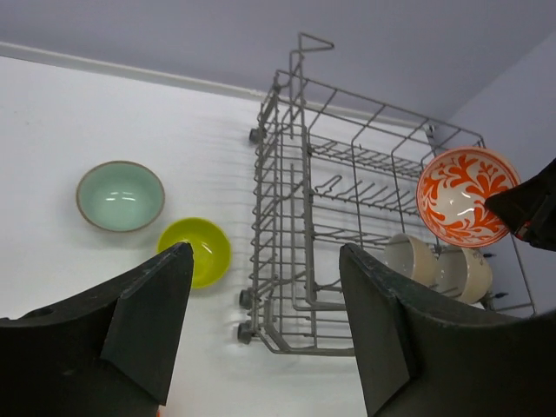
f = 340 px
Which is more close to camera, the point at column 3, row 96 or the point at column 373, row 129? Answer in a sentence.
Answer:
The point at column 3, row 96 is closer to the camera.
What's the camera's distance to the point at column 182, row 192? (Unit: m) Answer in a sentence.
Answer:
I'd estimate 0.602 m.
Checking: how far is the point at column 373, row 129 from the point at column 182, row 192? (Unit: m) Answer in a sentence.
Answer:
That's roughly 0.511 m.
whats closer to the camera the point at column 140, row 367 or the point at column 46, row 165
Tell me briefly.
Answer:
the point at column 140, row 367
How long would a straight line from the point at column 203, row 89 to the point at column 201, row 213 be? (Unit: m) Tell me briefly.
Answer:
Straight line: 0.294 m.
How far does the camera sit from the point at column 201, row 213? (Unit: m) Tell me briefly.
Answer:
0.599 m or so.
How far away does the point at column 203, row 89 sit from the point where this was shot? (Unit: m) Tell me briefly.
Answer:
0.723 m, roughly.
